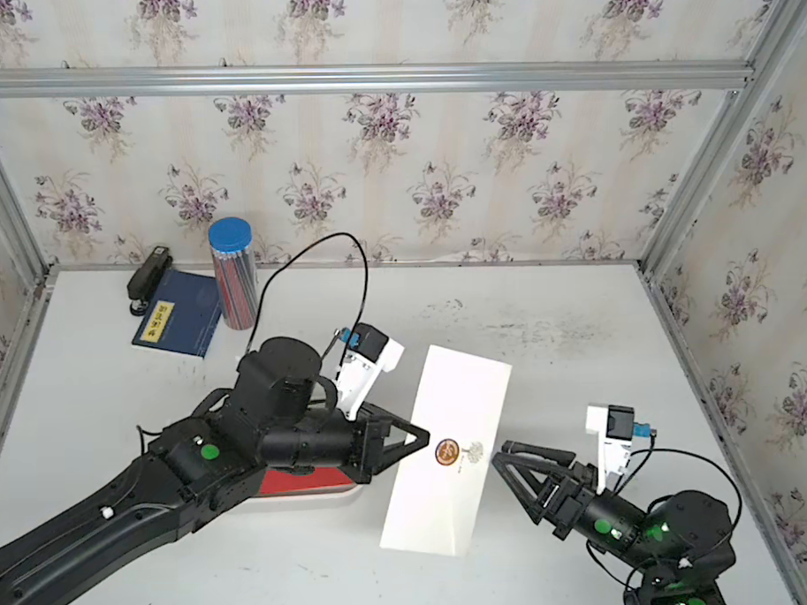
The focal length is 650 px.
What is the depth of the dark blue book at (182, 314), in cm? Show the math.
Opposite edges: (149, 302), (215, 326)
Actual size ≈ 13.0 cm
Size in the image = sqrt((215 - 149)^2 + (326 - 302)^2) = 70 px
Distance from the camera = focal length * actual size / size in the image = 650 * 13.0 / 70 = 120.7 cm
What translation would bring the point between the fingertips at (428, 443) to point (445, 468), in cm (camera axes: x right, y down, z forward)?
2.2, 3.0, 1.7
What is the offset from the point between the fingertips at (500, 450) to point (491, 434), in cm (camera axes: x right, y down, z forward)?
-1.8, -2.3, -2.9
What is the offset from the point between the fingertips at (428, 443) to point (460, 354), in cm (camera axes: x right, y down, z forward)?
3.7, -9.3, 1.4
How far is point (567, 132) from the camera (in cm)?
108.3
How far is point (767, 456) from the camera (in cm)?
98.2
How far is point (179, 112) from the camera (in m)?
1.03
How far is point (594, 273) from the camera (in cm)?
125.8
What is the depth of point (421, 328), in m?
1.14
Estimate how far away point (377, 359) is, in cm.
63.2
